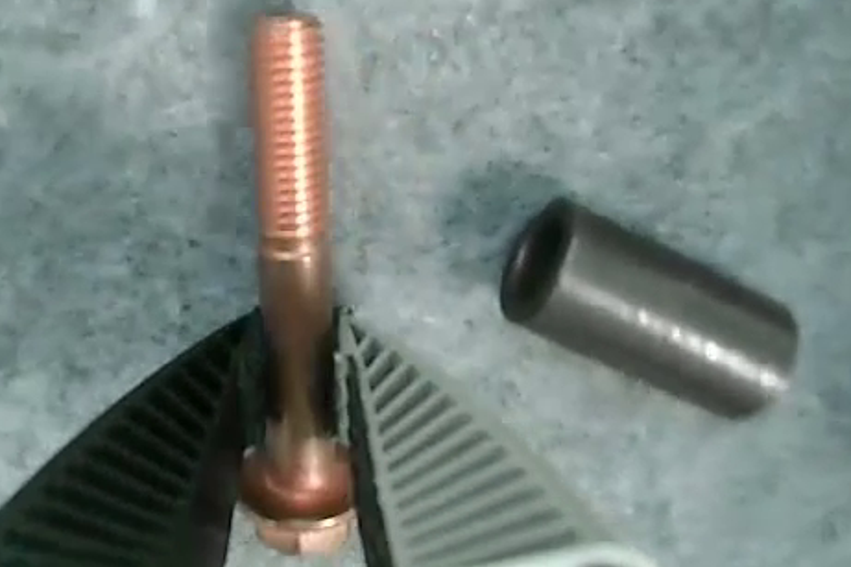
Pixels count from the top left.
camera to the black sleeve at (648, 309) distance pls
Close to 0.105 m.
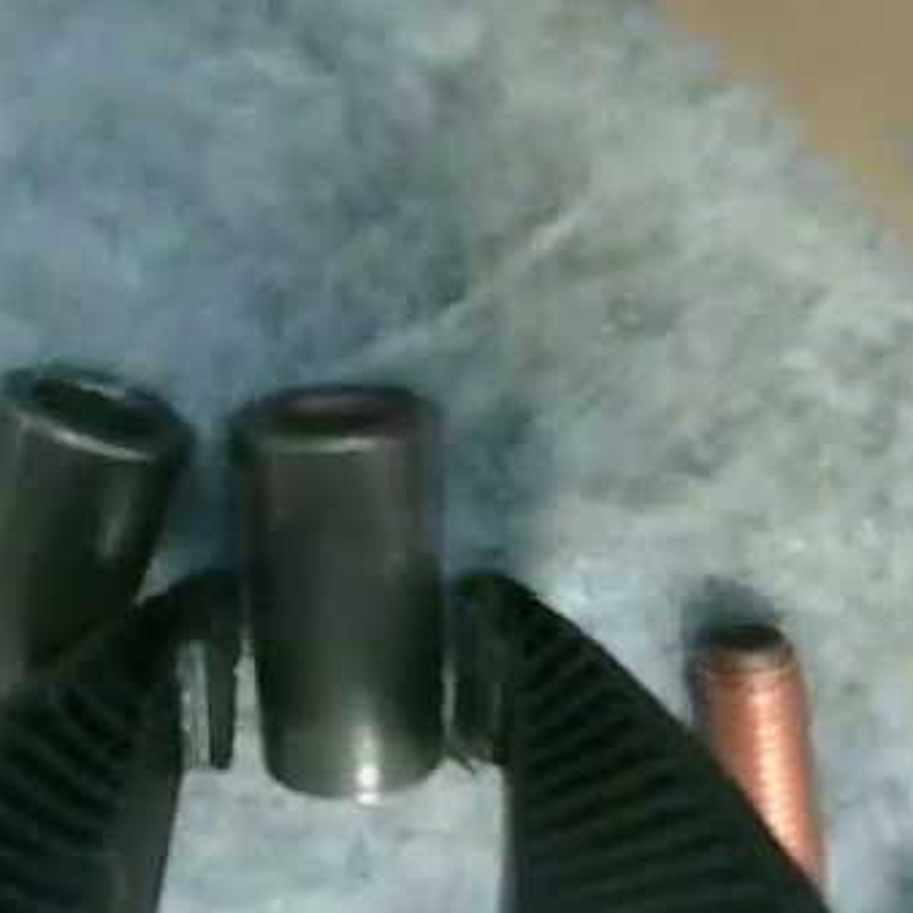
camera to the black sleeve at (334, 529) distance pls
Close to 0.105 m.
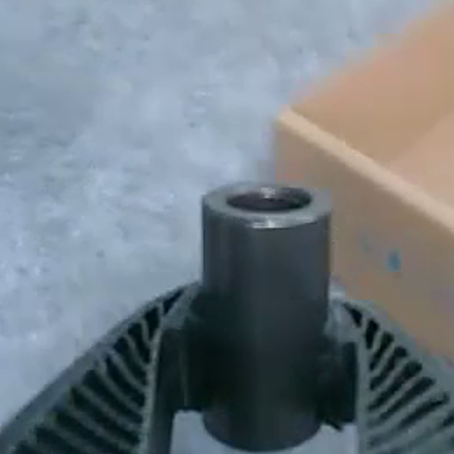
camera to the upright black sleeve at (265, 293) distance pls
Close to 0.105 m.
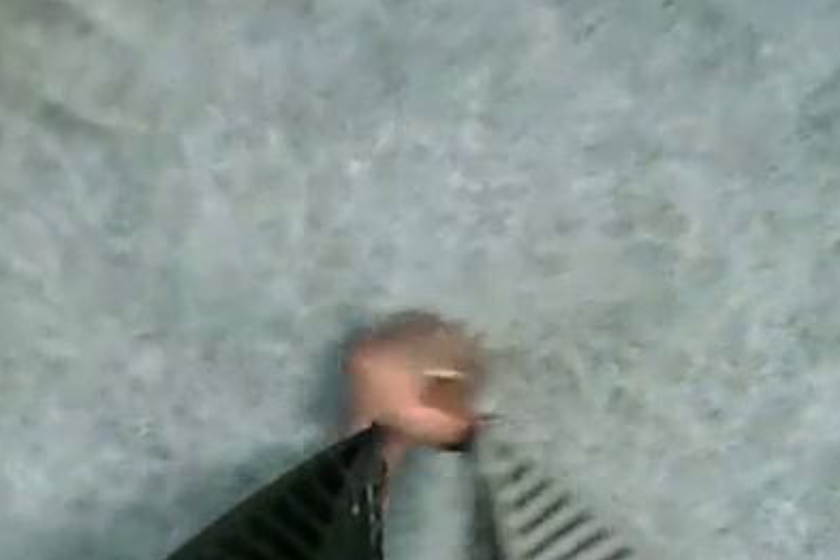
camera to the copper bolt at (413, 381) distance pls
Close to 0.119 m.
